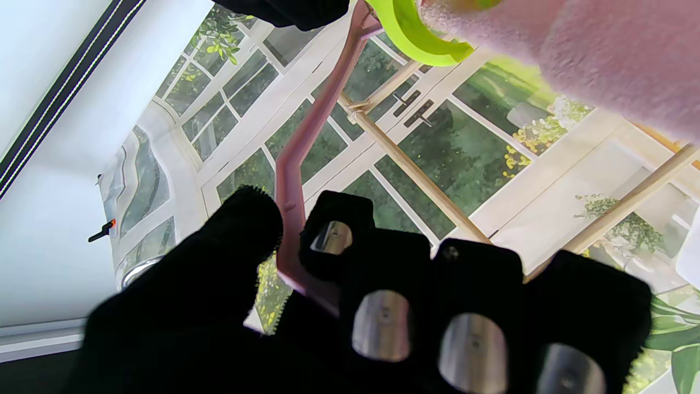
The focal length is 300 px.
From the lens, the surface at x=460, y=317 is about 61 mm away.
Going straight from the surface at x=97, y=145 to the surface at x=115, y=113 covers 119 mm.
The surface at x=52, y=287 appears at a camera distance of 1002 mm.
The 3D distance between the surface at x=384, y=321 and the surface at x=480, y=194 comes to 484 mm.
